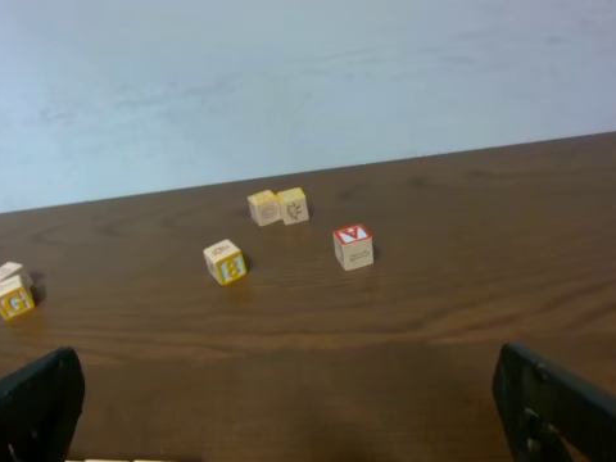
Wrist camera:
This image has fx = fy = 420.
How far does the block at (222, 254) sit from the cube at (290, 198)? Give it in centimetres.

11.3 cm

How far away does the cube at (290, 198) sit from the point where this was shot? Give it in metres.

0.470 m

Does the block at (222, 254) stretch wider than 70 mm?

nope

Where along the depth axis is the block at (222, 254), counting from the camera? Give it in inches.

15.8 in

